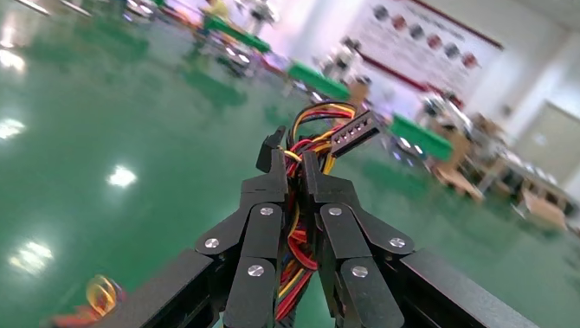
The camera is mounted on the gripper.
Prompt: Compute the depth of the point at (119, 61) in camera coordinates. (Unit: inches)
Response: 146.2

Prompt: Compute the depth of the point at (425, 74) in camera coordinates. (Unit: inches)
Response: 252.8

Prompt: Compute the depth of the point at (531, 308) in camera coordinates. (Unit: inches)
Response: 140.5

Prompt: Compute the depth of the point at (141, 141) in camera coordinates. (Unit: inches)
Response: 105.8

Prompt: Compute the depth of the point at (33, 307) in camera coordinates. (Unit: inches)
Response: 52.6

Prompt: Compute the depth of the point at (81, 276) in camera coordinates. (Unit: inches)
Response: 60.8

